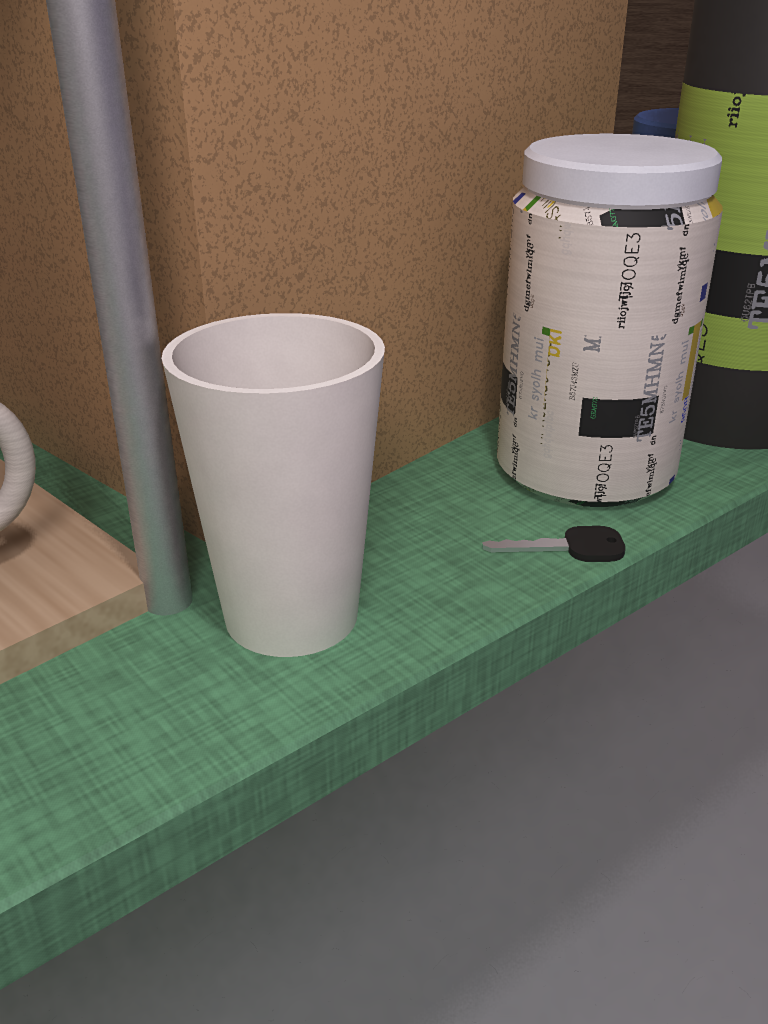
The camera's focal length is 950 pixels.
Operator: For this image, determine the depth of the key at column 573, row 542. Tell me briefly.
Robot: About 37.7 cm from the camera.
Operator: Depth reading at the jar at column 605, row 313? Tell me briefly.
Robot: I'd say 35.8 cm.
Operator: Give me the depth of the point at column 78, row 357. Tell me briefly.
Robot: Maybe 39.8 cm.
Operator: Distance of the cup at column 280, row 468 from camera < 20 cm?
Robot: No
